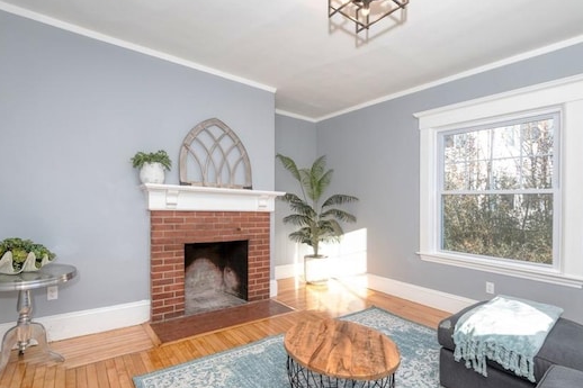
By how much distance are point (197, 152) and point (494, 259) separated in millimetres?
3370

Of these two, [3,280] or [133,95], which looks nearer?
[3,280]

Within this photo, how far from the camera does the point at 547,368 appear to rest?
1.57 metres

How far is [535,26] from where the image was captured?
103 inches

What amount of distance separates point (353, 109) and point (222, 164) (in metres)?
2.28

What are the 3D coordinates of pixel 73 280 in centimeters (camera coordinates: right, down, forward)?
(-192, 76, 249)

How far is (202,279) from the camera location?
3762 mm

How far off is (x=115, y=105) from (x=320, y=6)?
2.00 m

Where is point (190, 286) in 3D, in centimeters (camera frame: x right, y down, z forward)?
(-129, 117, 366)

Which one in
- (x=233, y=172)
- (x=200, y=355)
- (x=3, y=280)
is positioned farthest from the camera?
(x=233, y=172)

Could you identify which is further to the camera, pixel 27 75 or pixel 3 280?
pixel 27 75

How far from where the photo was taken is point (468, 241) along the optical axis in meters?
3.48

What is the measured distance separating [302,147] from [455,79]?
2317 mm

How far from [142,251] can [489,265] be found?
3538 millimetres

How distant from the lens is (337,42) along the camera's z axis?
2.81 m

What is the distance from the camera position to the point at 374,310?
10.9 feet

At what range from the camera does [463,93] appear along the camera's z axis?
344 centimetres

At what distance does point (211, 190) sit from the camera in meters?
3.17

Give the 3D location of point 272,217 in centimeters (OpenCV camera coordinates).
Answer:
(-25, 31, 384)

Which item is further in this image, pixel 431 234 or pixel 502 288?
pixel 431 234

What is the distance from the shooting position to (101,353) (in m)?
2.23

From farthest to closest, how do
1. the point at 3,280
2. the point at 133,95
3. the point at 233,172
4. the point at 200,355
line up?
the point at 233,172 → the point at 133,95 → the point at 200,355 → the point at 3,280

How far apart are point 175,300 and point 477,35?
3.75m
